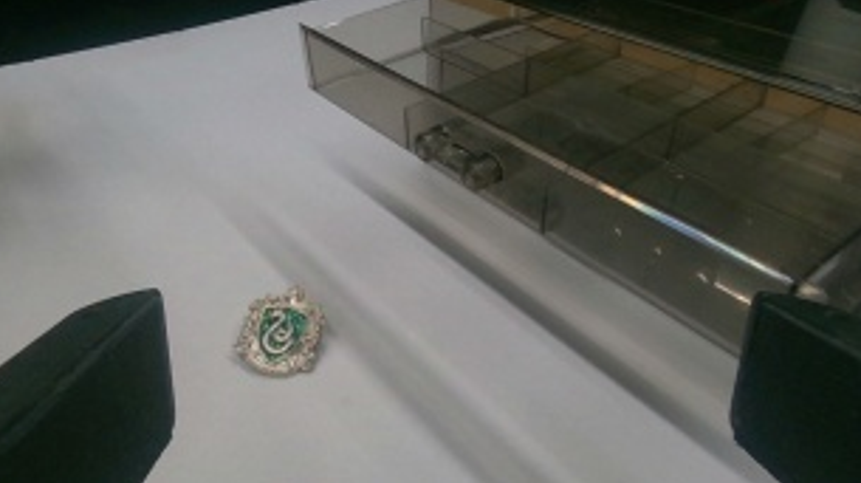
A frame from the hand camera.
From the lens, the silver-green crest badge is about 0.249 m away.
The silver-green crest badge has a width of 0.032 m.
